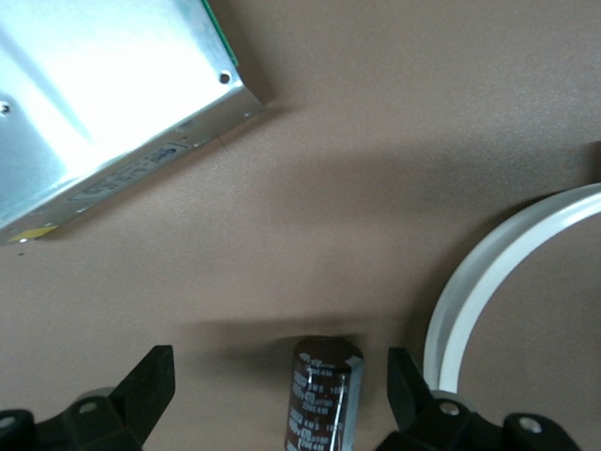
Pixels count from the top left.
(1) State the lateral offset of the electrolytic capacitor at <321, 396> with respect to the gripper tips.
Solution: 1.8 centimetres to the right
